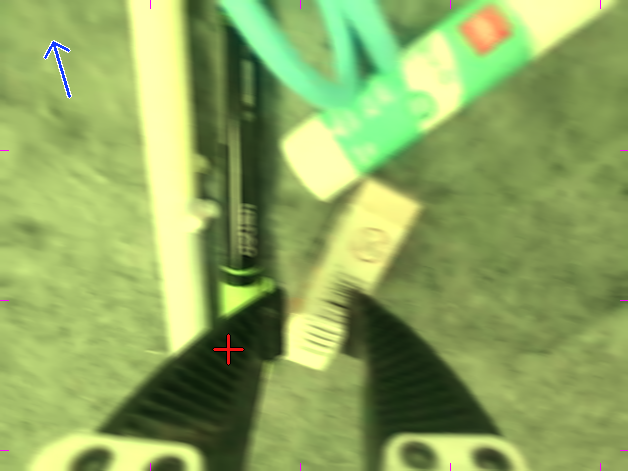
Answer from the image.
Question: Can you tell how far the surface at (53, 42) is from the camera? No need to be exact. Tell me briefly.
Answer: Approximately 12 centimetres.

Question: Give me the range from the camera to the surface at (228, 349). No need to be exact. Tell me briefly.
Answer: I'd say 10 centimetres.

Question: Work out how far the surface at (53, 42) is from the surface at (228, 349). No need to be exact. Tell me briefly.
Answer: Around 9 centimetres.

